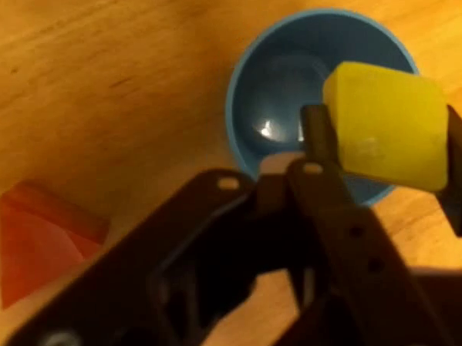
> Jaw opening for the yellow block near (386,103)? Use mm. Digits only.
31
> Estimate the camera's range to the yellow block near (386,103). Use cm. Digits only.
15.3
